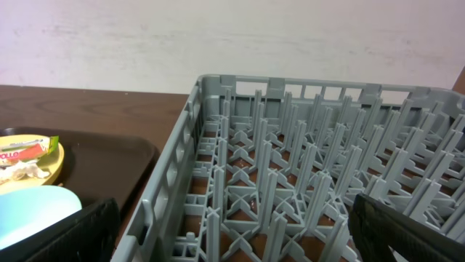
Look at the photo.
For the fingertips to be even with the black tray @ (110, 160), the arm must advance 245 millimeters.
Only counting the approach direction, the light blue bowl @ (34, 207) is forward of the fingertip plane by 123 millimeters.
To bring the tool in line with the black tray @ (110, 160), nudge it left.
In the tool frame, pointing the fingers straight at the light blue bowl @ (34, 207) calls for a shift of 214 millimeters to the left and 110 millimeters down.
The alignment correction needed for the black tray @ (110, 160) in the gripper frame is 191 millimeters to the left and 127 millimeters down.
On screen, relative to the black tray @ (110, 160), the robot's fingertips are lower.
